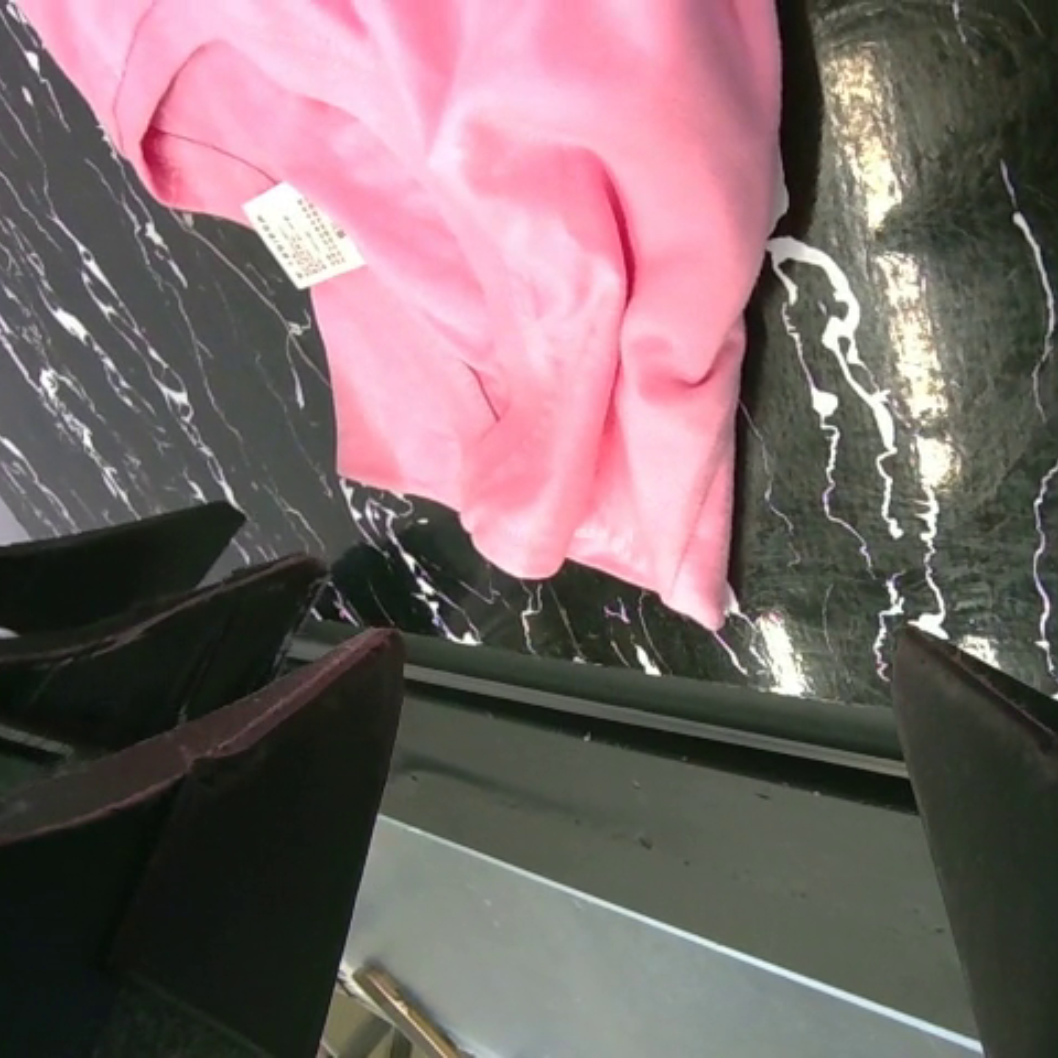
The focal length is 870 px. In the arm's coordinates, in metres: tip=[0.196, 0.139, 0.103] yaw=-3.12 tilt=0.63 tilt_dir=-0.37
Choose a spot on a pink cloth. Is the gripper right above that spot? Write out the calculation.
Pink cloth: at (549, 181)
Where the gripper would land: (860, 427)
Gap right in the picture: about -0.073 m
Gap up in the picture: about 0.053 m
Picture right, in the arm's axes = (cos(yaw), sin(yaw)) = (cos(-3.12), sin(-3.12)) = (-1.000, -0.022)
Picture up, in the arm's axes = (-sin(yaw), cos(yaw)) = (0.022, -1.000)
Move = gap right * picture right + gap up * picture up = -0.073 * (-1.000, -0.022) + 0.053 * (0.022, -1.000) = (0.074, -0.051) m
New position = tip + move = (0.196, 0.139) + (0.074, -0.051) = (0.270, 0.088) m
Distance to move = sqrt(0.074^2 + (-0.051)^2) = 0.090 m
Lined up (within 0.02 m)? 0.090 >= 0.02, so no
